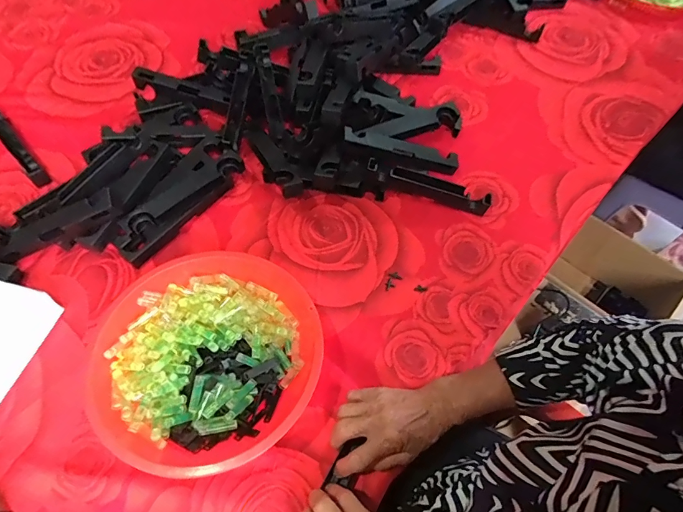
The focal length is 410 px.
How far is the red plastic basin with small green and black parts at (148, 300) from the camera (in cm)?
48.8
